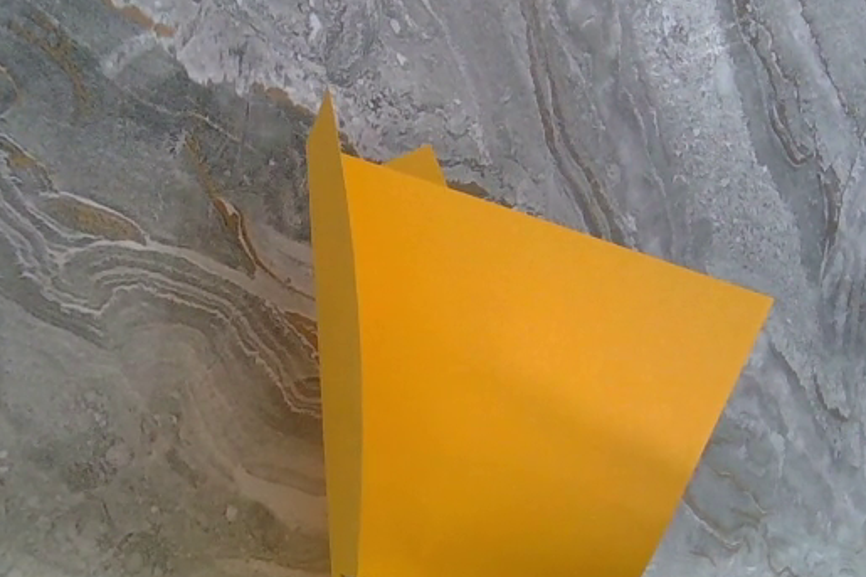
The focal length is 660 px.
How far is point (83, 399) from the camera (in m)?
0.109
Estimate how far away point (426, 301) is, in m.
0.108
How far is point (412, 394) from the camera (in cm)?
11.0
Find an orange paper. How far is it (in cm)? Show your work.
Pixel: (528, 374)
Edges: (319, 333), (680, 495)
Apparent size = √((680 - 319)² + (495 - 333)²) = 396 px
Actual size ≈ 6.7 cm
Distance = focal length × actual size / apparent size = 660 × 6.7 / 396 = 11.2 cm
